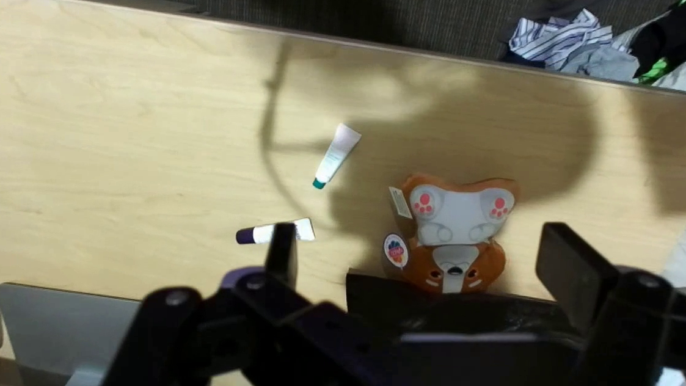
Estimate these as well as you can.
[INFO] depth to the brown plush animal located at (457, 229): 402 mm.
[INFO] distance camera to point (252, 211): 488 mm.
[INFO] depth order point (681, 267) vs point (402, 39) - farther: Point (402, 39).
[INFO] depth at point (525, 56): 1078 mm.
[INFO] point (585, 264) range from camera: 132 mm.
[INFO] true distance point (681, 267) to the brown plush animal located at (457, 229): 793 mm.
